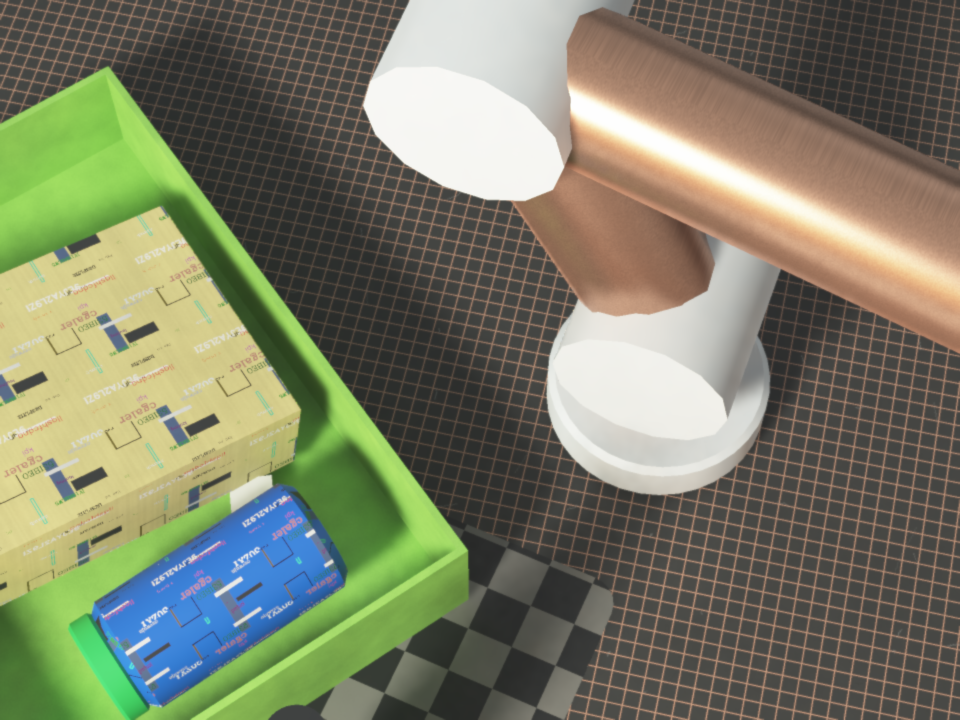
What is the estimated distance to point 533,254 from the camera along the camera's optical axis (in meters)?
1.298

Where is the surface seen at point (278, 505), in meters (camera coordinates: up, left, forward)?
(-0.081, 0.113, 1.130)

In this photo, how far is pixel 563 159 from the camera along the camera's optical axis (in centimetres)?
95.5

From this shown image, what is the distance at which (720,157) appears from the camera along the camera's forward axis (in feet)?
3.079

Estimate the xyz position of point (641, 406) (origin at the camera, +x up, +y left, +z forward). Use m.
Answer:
(-0.026, -0.091, 1.141)

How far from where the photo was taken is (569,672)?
1.167 meters

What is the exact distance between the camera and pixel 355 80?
1361mm

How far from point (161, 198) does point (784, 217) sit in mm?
513

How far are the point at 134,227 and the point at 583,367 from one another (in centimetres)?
29.3

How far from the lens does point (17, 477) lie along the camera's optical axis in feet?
3.663

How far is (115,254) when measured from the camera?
1203 mm

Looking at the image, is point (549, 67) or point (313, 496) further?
point (313, 496)

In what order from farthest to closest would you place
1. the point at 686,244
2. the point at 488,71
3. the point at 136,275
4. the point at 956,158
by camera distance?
the point at 956,158
the point at 136,275
the point at 686,244
the point at 488,71

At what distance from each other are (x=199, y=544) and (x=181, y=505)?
0.052m

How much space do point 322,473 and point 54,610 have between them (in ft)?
0.581

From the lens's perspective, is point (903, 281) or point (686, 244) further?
point (686, 244)

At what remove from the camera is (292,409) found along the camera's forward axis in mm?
1164

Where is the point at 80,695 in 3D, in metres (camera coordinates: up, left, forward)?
(-0.192, 0.229, 1.158)

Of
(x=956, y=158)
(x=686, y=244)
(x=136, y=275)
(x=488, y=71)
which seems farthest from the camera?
(x=956, y=158)

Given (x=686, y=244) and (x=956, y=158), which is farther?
(x=956, y=158)

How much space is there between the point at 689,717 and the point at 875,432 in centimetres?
21.8

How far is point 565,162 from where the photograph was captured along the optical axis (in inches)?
37.74

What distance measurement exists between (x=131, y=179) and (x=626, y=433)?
1.226 feet
